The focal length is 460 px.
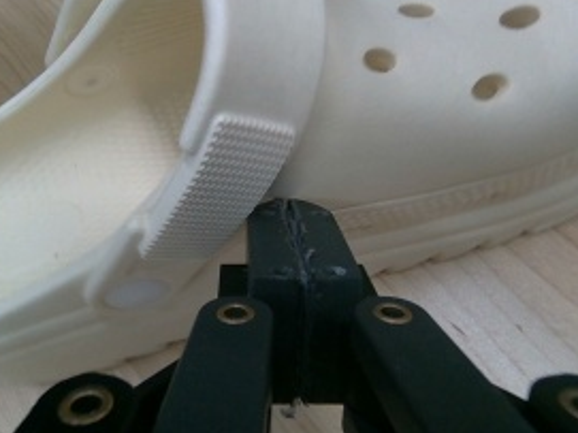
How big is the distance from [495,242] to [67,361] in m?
0.145

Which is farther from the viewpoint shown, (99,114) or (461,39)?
(99,114)

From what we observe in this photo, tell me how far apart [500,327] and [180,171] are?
10.7 cm

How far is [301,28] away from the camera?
0.092 m

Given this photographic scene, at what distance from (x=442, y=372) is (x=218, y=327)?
0.103ft

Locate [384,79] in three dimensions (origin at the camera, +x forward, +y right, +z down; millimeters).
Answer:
(117, 24, -34)

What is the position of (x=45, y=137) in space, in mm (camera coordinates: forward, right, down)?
(144, -79, -26)

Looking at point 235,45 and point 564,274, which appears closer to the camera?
point 235,45

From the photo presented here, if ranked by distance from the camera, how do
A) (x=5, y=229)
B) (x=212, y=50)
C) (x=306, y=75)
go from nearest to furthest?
(x=212, y=50) → (x=306, y=75) → (x=5, y=229)

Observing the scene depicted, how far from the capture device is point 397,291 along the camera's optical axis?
0.504ft

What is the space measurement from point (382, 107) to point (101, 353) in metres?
0.116

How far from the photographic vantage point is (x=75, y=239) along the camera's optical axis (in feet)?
0.469

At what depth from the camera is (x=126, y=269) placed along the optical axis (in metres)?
0.118

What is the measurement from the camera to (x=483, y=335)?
14.6 centimetres

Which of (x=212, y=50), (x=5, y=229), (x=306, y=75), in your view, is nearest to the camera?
(x=212, y=50)

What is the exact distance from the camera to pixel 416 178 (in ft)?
0.429

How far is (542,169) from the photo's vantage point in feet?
0.459

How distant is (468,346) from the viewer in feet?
0.476

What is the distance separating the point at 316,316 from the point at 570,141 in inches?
3.90

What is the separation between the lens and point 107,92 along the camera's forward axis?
145 mm

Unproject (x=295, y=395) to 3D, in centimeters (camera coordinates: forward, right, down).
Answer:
(8.4, 0.1, 3.2)

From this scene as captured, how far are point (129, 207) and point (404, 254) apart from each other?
8.8 centimetres

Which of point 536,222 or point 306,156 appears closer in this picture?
point 306,156
